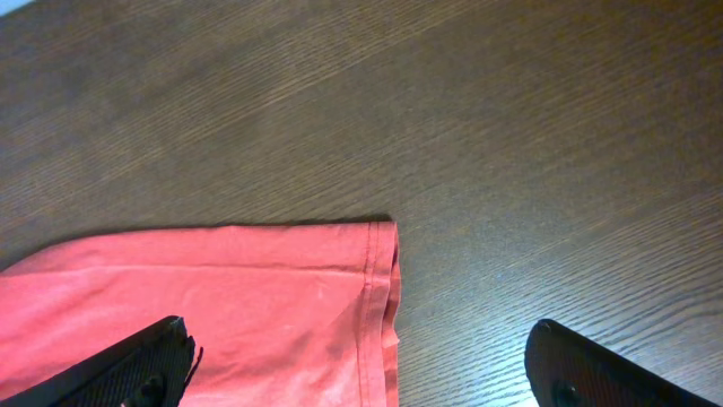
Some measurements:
The 3D distance between the surface at (348, 83) and the surface at (513, 195) comes to 14.3 cm.
The 3D distance between the surface at (394, 280) and the surface at (84, 371) comes to 21.4 cm.
The 3D distance between the surface at (704, 60) and the surface at (524, 24) comes to 12.8 cm.
The depth of the surface at (394, 280) is 26.2 cm.
The surface at (348, 83) has a depth from the camera of 26.4 cm.
